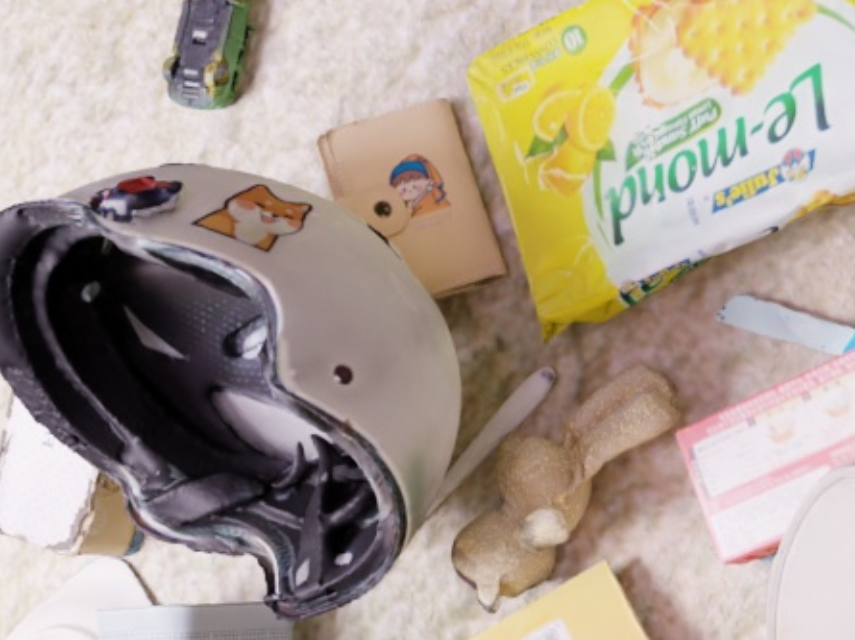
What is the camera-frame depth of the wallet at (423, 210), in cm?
100.4
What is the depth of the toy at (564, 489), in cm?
95.2
